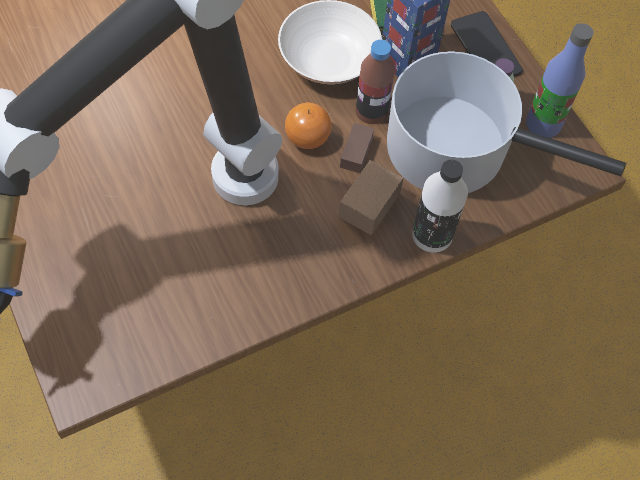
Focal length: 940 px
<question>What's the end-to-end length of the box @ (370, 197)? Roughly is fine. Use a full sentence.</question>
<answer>The estimate for the length of the box @ (370, 197) is 0.1 m.</answer>
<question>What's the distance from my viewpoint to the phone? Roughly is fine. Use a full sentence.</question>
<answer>The depth at the phone is 1.6 m.</answer>
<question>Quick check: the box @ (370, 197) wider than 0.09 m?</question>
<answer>Nope.</answer>
